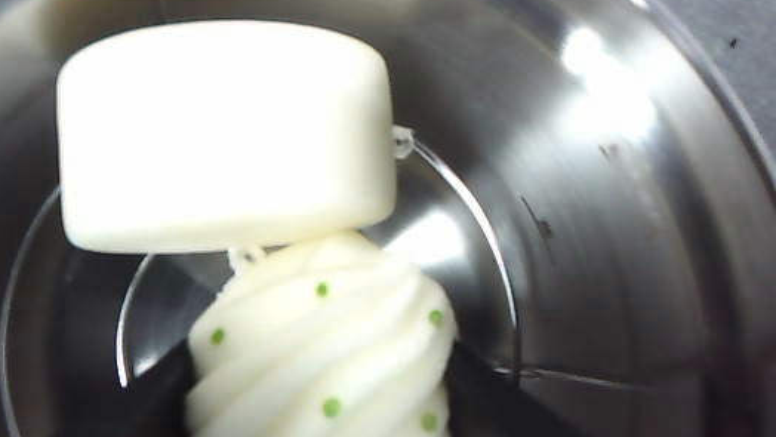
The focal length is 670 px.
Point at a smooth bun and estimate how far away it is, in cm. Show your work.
Pixel: (225, 137)
Edge pixels: (58, 149), (392, 121)
Size in the image = √((392 - 58)² + (149 - 121)²) = 335 px
Real size ≈ 5.5 cm
Depth = focal length · real size / size in the image = 670 · 5.5 / 335 = 11.0 cm
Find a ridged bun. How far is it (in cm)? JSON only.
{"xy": [325, 417], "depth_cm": 9.7}
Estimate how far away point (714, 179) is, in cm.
8.6
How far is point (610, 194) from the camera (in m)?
0.101
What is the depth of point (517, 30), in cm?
10.3
